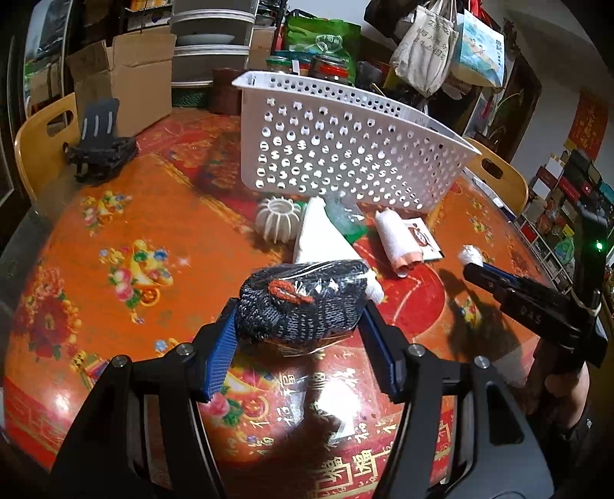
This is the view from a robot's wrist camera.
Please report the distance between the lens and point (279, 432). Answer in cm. Roughly 10.8 centimetres.
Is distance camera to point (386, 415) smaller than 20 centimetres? yes
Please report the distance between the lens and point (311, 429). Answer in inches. Around 4.4 inches.
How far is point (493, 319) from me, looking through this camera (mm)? 196 millimetres from the camera.
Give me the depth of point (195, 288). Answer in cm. Depth: 16.6 centimetres.
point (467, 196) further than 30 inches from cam no
